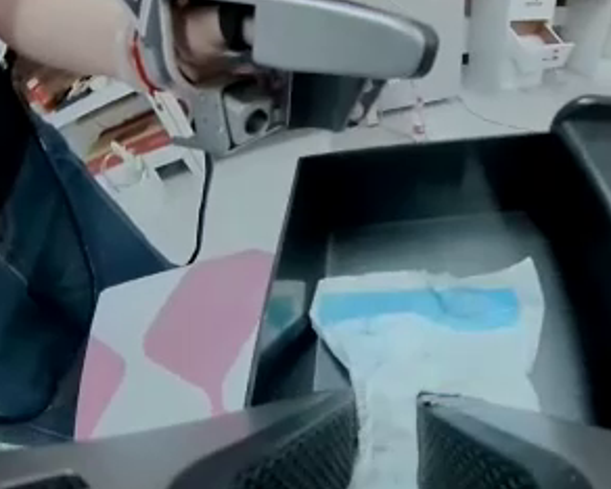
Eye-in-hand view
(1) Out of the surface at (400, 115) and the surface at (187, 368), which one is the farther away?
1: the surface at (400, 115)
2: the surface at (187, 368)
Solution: 1
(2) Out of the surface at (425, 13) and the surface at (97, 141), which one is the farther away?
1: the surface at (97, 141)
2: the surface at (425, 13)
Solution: 1
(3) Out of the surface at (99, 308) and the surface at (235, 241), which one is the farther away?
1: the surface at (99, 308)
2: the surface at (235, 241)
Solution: 2
